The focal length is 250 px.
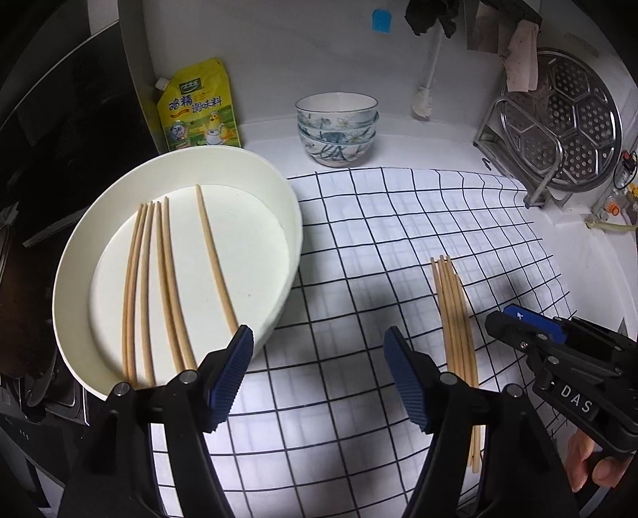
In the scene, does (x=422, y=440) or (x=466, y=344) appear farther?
(x=466, y=344)

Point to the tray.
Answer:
(71, 256)

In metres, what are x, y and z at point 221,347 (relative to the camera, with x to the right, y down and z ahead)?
(-0.084, 0.070, 0.193)

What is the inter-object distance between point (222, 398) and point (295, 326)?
0.159 metres

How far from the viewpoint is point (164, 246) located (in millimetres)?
238

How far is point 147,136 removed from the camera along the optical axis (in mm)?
257

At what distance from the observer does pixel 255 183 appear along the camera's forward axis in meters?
0.265

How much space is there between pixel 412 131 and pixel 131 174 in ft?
1.680

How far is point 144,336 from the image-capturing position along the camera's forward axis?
187 mm

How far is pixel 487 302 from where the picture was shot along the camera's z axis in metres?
0.252

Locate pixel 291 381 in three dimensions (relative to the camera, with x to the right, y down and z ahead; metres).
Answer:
(-0.025, 0.104, 0.204)

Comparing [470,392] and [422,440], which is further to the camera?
[422,440]

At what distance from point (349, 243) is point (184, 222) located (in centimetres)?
20.1

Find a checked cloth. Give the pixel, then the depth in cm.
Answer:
[399,246], 28.5 cm

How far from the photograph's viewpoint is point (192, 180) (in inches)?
11.16

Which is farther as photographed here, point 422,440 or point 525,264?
point 525,264

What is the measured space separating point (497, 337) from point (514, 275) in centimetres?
22.2

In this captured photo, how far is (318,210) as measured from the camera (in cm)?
30.3

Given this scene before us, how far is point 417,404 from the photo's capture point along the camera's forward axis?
70mm
